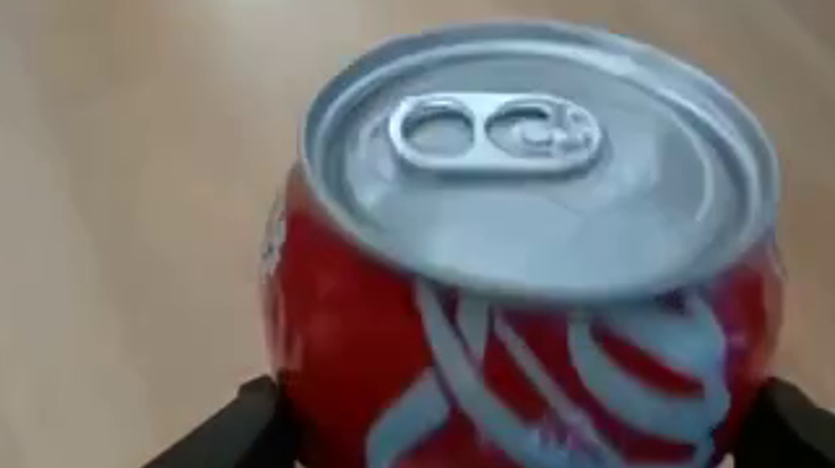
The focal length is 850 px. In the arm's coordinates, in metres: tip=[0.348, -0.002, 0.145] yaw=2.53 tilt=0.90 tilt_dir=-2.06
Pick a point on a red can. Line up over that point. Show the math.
Red can: at (516, 373)
Where the gripper would land: (520, 440)
Error right in the image ≈ 0.002 m
Error up in the image ≈ -0.005 m (as if seen from straight overhead; perspective puts the point's pixel above the landing spot)
Image right, in the arm's axes = (cos(yaw), sin(yaw)) = (cos(2.53), sin(2.53)) = (-0.819, 0.574)
Image up, in the arm's axes = (-sin(yaw), cos(yaw)) = (-0.574, -0.819)
Move = error right × image right + error up × image up = 0.002 × (-0.819, 0.574) + (-0.005) × (-0.574, -0.819) = (0.001, 0.005) m
Goal = tip + move = (0.348, -0.002) + (0.001, 0.005) = (0.349, 0.003) m
Distance to move = √(0.001² + 0.005²) = 0.005 m
Already lined up (within 0.02 m)? 0.005 < 0.02, so yes
